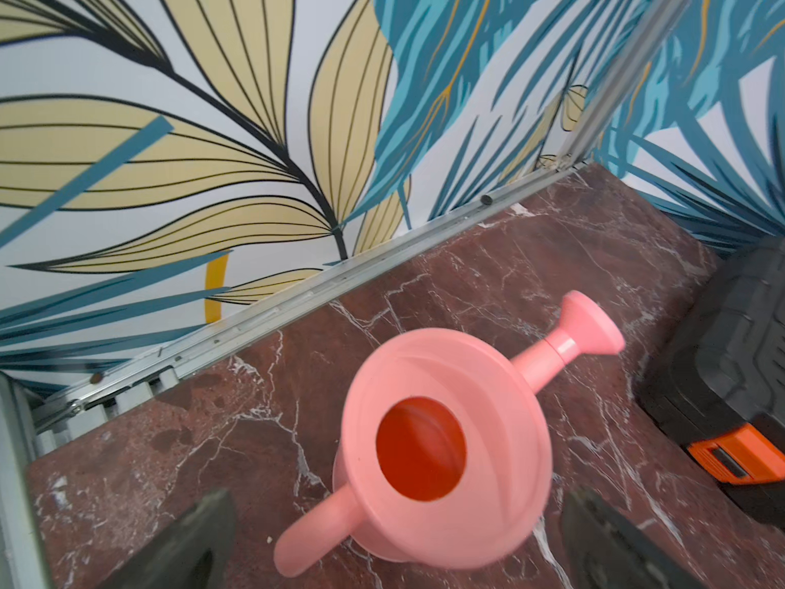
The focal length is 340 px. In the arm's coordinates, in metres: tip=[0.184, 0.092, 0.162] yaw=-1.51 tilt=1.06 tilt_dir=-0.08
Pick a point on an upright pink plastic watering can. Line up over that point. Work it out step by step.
Upright pink plastic watering can: pixel (486, 371)
Spot straight below the gripper: (369, 510)
Error right in the image ≈ 0.054 m
Error up in the image ≈ 0.056 m
Image right, in the arm's axes = (cos(yaw), sin(yaw)) = (cos(-1.51), sin(-1.51)) = (0.061, -0.998)
Image up, in the arm's axes = (-sin(yaw), cos(yaw)) = (0.998, 0.061)
Move = error right · image right + error up · image up = 0.054 · (0.061, -0.998) + 0.056 · (0.998, 0.061) = (0.059, -0.050) m
Goal = tip + move = (0.184, 0.092) + (0.059, -0.050) = (0.243, 0.042) m
Distance to move = √(0.059² + (-0.050)²) = 0.077 m
Lined up to begin with (within 0.02 m)? 0.077 ≥ 0.02, so no
